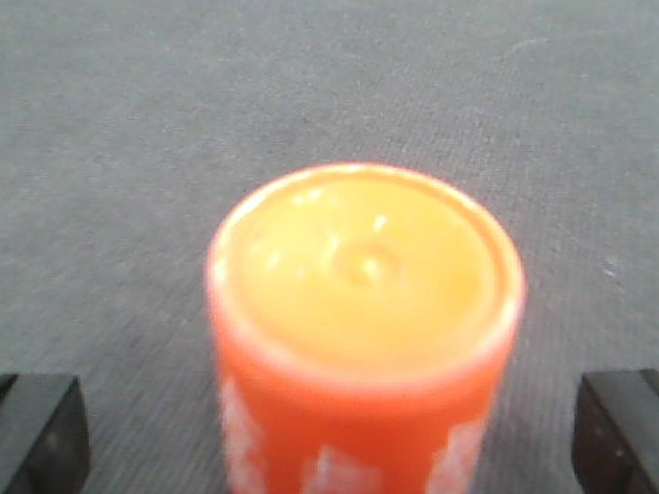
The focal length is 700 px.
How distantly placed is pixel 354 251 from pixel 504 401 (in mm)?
83

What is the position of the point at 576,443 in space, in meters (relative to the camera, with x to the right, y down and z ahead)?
(0.039, 0.031, 0.112)

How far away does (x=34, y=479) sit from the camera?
0.295ft

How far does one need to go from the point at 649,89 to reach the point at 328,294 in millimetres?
221

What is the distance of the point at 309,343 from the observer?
0.301 ft

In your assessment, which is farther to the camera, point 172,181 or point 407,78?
point 407,78

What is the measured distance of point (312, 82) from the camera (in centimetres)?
26.0

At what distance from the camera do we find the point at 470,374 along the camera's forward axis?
90 millimetres

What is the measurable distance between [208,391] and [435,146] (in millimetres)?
119

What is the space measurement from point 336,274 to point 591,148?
0.170m

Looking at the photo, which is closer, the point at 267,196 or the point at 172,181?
the point at 267,196

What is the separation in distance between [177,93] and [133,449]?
0.464 feet

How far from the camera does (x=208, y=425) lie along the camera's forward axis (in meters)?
0.155

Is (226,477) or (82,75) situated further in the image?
(82,75)

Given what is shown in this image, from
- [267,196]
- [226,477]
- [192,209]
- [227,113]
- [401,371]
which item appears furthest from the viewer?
[227,113]

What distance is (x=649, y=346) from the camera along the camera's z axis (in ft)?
0.600

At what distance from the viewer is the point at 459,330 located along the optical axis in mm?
92

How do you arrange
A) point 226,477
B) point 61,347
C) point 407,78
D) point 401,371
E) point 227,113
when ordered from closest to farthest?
point 401,371 < point 226,477 < point 61,347 < point 227,113 < point 407,78

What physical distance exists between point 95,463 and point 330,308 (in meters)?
0.080

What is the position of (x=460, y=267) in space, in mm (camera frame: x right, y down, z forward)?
(19, 3, 100)

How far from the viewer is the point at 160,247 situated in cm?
19.7

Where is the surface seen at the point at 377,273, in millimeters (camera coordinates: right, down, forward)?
(7, 4, 100)

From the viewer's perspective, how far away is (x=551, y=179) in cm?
22.7
